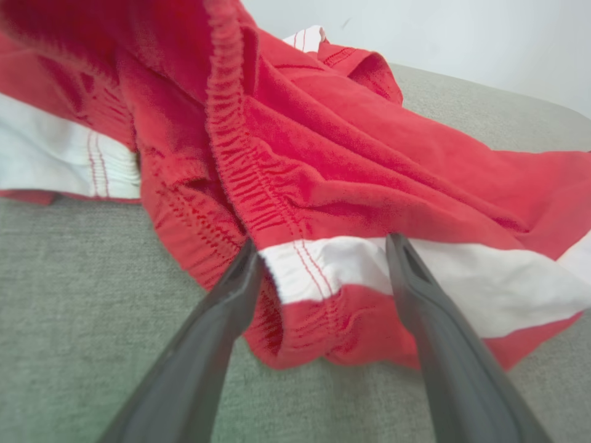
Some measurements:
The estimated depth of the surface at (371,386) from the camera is 108 millimeters.
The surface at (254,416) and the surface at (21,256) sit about 101 millimeters from each other.
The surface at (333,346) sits 102 millimeters from the camera.
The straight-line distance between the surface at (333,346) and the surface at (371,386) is 25 millimeters.
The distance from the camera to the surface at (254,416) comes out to 96 millimeters.
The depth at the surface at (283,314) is 93 millimeters.
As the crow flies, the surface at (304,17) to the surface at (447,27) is 262 millimeters.
